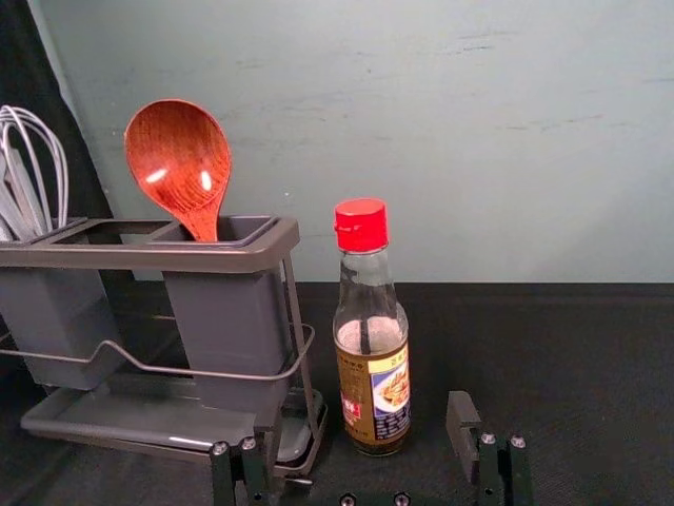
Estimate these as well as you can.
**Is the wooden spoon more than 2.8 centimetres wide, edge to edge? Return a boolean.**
True

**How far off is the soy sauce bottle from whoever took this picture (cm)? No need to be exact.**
26 centimetres

